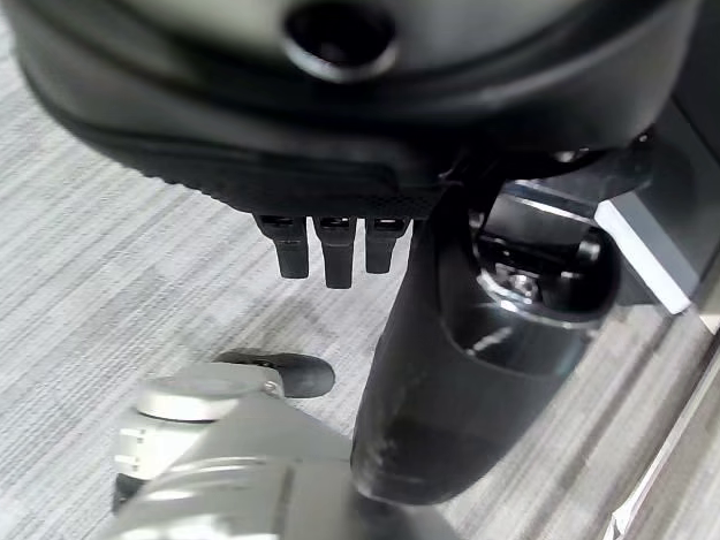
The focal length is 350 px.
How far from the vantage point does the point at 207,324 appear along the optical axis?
0.567 m

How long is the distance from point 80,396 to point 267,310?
11.15 inches

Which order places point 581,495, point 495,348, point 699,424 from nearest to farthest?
point 495,348 < point 581,495 < point 699,424

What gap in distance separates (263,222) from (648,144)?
100 millimetres

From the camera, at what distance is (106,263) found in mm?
549

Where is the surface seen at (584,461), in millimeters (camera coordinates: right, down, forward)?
(468, 398, 700)

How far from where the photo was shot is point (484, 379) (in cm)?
6.4

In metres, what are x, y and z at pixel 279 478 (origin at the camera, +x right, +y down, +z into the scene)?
(-0.044, 0.115, 0.192)

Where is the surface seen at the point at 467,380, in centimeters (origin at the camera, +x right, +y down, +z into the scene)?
(2.1, 2.1, 6.6)

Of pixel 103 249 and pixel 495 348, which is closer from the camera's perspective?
pixel 495 348

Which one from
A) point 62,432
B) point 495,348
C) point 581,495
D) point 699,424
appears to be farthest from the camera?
point 699,424

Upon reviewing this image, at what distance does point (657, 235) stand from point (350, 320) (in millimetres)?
568

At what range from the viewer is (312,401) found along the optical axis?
58.7 centimetres

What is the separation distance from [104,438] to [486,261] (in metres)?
0.647

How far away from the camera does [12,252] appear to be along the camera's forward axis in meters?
0.524

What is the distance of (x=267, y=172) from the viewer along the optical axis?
6.2cm

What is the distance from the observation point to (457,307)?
0.063m

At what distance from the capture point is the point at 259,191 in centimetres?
7.3

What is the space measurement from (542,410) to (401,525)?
135 mm

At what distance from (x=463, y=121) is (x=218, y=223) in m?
0.597

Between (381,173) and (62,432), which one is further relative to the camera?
(62,432)

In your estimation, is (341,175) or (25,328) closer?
(341,175)

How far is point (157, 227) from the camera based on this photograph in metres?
0.571
